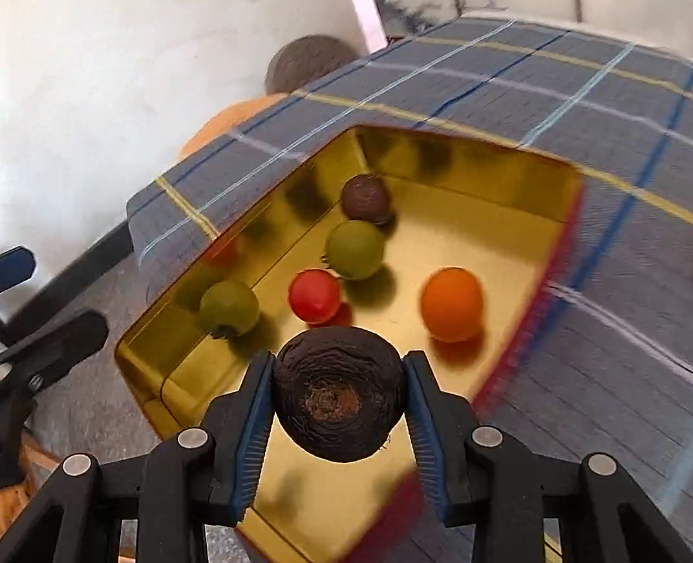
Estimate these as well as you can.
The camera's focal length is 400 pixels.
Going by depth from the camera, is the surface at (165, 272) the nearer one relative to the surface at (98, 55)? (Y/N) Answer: Y.
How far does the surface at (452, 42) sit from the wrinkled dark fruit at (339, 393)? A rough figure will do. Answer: Looks like 22 in.
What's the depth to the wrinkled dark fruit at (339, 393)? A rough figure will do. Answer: Somewhere near 4 in.
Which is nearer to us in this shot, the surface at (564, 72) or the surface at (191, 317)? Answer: It looks like the surface at (191, 317) is nearer.
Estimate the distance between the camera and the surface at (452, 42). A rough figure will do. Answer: About 19 in.
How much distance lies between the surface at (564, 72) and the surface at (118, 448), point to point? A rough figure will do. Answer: My estimate is 53 in.
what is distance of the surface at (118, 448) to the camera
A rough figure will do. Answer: About 38 in from the camera.
